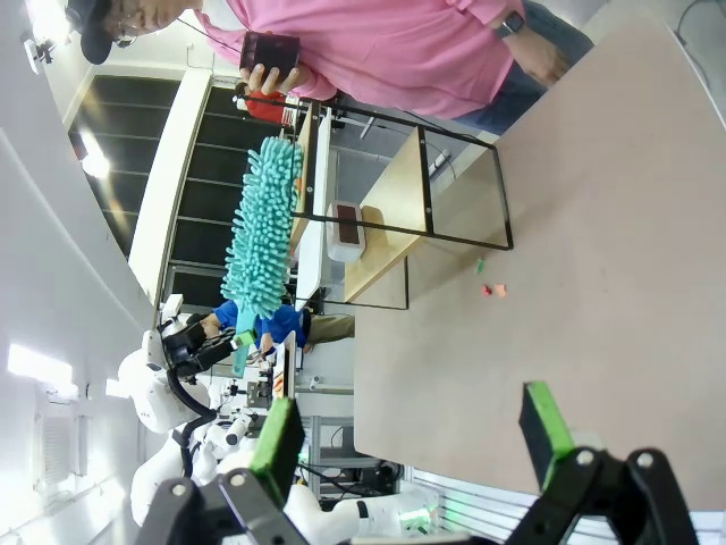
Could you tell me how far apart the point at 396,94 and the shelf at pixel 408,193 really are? I'd say 25.6 cm.
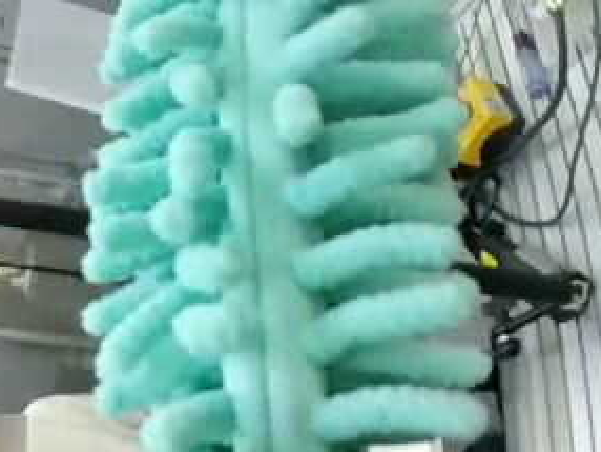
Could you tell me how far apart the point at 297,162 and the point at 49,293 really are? I'd say 242.9 cm.
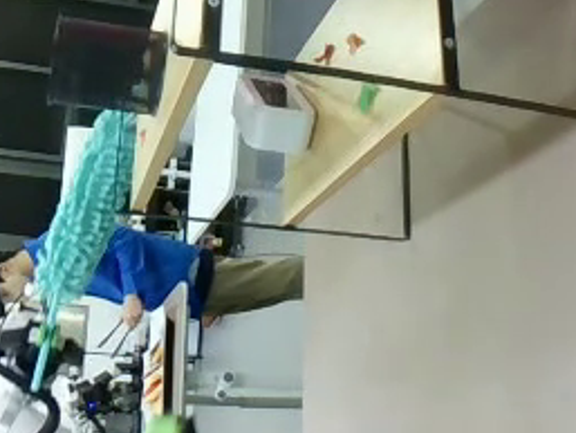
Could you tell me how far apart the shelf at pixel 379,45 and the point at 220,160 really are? I'd say 162.9 cm.
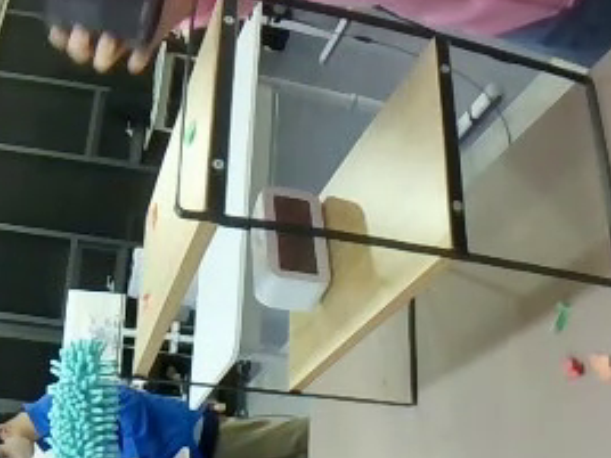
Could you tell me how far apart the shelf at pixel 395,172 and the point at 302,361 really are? I'd say 25.9 cm.
